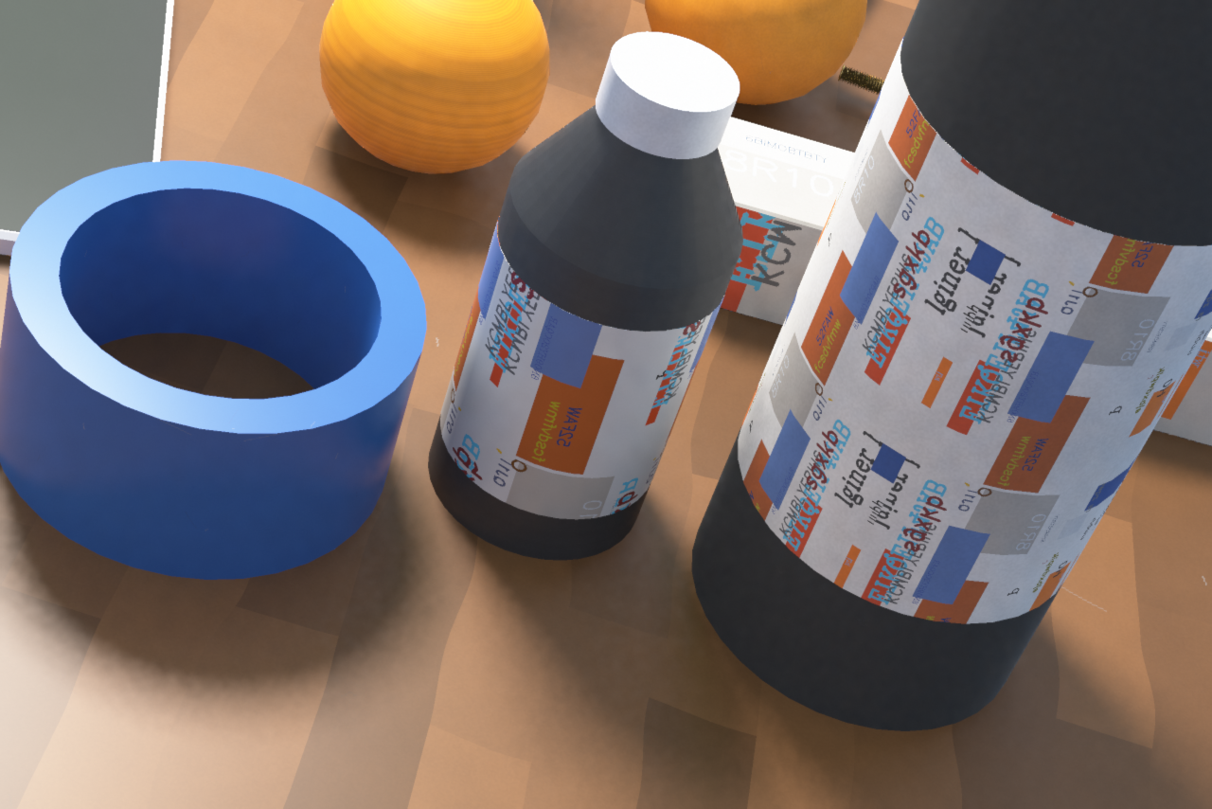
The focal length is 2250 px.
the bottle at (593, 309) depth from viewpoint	51cm
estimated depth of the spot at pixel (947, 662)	54cm
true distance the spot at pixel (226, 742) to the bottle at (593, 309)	13cm
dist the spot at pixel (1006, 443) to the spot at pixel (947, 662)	7cm
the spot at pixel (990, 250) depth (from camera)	46cm
